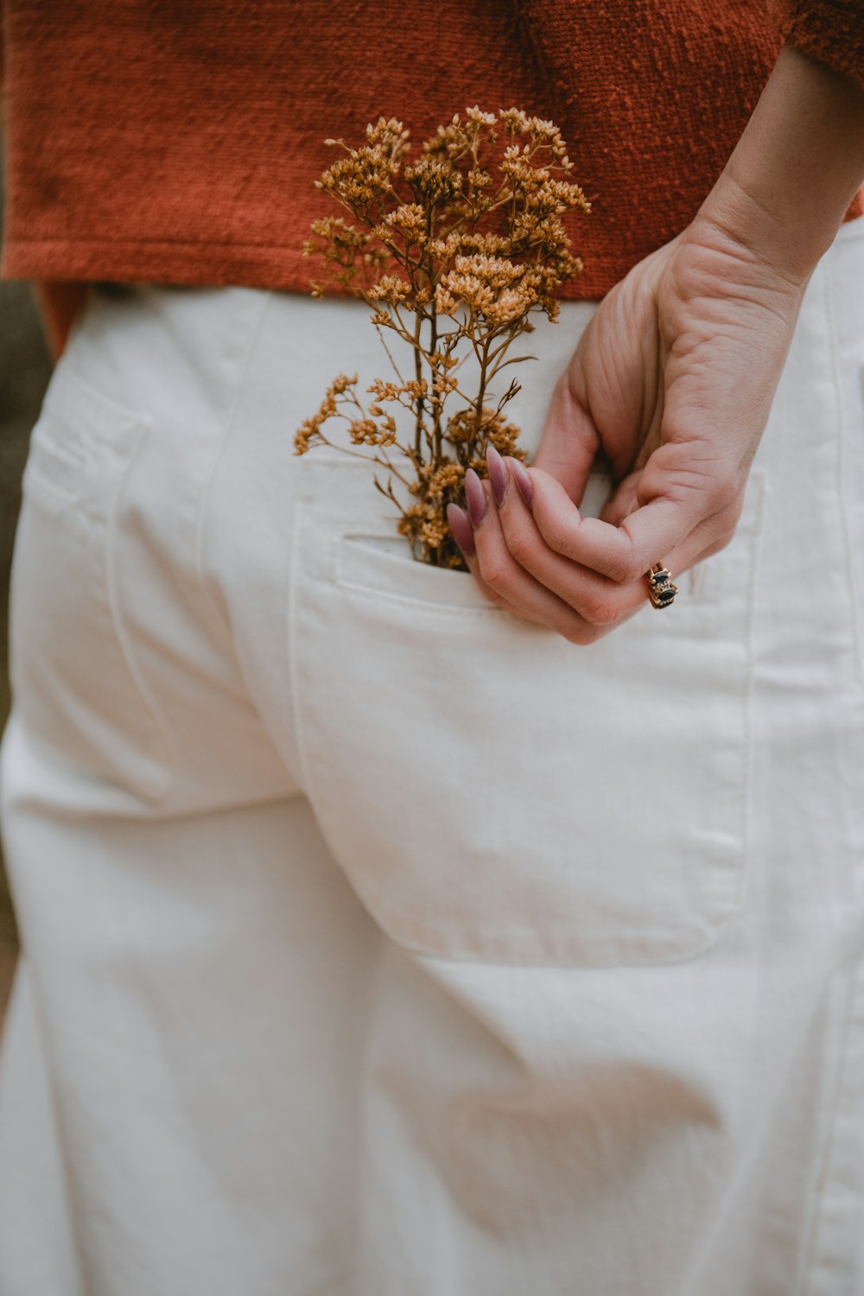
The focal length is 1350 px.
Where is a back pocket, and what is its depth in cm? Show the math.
Pixel: (518, 748)
Edges: (293, 604), (740, 888)
Size in the image = √((740 − 293)² + (888 − 604)²) = 530 px
Physical size ≈ 18.2 cm
Distance from the camera = focal length × physical size / size in the image = 1350 × 18.2 / 530 = 46.4 cm
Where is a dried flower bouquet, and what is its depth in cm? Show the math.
Pixel: (443, 298)
Edges: (412, 551), (474, 108)
Size in the image = √((474 − 412)² + (551 − 108)²) = 447 px
Physical size ≈ 13.9 cm
Distance from the camera = focal length × physical size / size in the image = 1350 × 13.9 / 447 = 42.0 cm
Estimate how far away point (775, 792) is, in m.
0.467
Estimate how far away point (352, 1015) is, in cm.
61.8
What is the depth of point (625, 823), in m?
0.461
